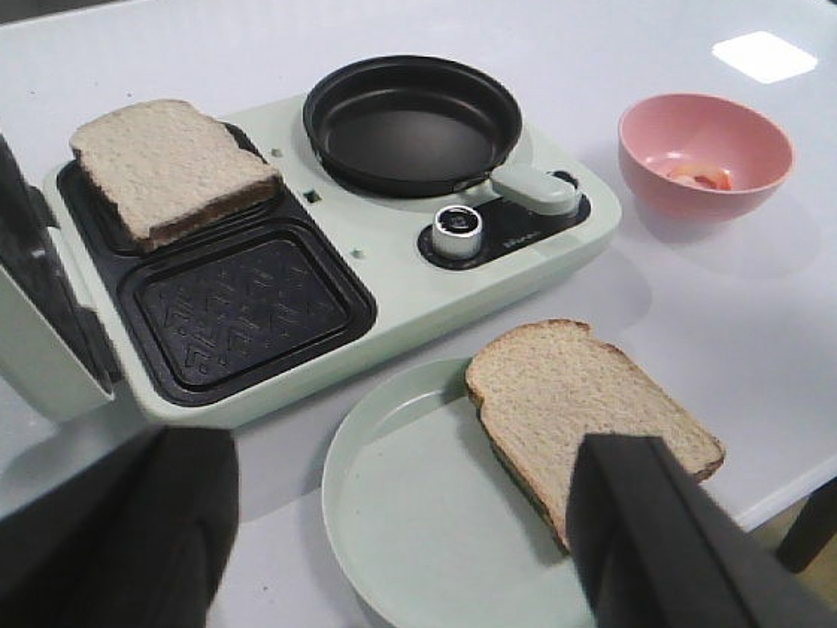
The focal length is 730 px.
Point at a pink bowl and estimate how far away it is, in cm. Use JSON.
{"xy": [701, 157], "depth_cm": 62.9}
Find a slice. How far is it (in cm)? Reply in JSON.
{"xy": [549, 384], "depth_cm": 44.7}
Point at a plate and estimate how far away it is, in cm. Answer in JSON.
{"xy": [436, 537], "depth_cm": 40.8}
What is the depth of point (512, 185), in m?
0.471
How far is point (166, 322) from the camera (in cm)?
44.0
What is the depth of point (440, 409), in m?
0.465
